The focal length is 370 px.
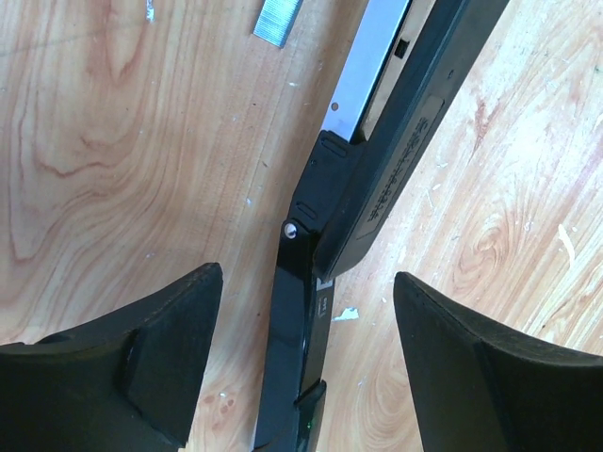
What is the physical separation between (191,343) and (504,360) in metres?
0.088

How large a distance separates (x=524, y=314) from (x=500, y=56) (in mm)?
150

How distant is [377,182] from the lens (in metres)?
0.123

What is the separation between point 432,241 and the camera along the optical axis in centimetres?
19.1

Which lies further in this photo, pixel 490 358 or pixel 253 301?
pixel 253 301

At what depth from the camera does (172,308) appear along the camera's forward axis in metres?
0.099

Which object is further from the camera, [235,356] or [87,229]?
[235,356]

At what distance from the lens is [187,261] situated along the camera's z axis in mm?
164

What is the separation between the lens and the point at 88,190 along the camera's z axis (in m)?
0.145

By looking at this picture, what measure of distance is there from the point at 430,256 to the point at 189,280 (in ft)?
0.412

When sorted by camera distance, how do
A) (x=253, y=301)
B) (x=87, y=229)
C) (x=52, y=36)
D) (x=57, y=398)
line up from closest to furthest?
(x=57, y=398), (x=52, y=36), (x=87, y=229), (x=253, y=301)

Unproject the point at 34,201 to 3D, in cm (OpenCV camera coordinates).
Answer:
(-10.7, -1.1, 14.2)

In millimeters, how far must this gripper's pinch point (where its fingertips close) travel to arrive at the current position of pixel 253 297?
40

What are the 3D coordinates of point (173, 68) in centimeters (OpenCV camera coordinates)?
(-5.1, -6.1, 13.8)

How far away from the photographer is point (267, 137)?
15.5cm

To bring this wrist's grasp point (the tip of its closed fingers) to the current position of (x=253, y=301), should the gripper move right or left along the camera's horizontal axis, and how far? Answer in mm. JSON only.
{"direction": "left", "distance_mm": 25}

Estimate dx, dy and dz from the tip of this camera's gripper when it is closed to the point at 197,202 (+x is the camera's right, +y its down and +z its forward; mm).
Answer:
(-46, -30, 8)

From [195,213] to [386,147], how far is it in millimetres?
86

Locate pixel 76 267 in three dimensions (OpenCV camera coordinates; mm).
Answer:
(-98, 16, 154)

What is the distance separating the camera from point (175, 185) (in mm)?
153

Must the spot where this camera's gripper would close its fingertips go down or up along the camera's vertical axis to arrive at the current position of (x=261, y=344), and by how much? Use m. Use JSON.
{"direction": "down", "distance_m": 0.040}

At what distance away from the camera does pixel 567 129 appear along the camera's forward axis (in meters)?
0.187

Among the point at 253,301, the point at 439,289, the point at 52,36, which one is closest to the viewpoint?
the point at 52,36

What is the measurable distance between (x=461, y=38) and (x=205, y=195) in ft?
0.360

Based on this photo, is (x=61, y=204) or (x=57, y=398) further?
(x=61, y=204)

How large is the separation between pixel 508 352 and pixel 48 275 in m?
0.169

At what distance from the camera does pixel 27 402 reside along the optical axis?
0.175 feet
